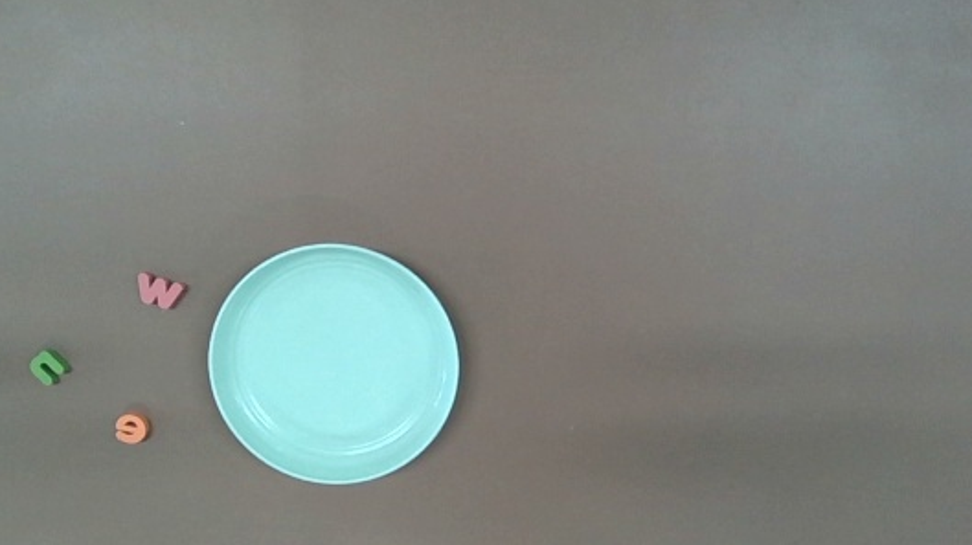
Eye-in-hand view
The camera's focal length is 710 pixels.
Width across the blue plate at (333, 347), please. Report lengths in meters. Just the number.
0.198

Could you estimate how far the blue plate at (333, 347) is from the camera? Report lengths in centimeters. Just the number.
58.4

